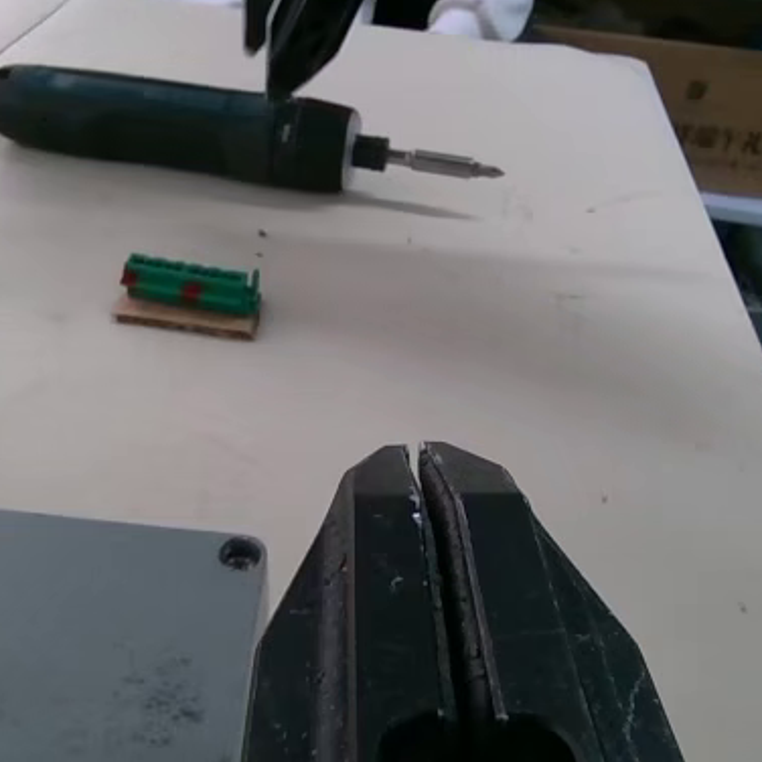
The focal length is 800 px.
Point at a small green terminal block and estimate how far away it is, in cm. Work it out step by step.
Location: (161, 280)
Edge pixels: (122, 276), (260, 295)
Span in pixels = √((260 − 122)² + (295 − 276)²) = 139 px
Physical span ≈ 4.9 cm
Depth = focal length × physical span ÷ span in pixels = 800 × 4.9 ÷ 139 = 28.2 cm
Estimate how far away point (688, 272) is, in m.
0.35
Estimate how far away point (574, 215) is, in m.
0.37
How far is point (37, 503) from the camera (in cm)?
22.0
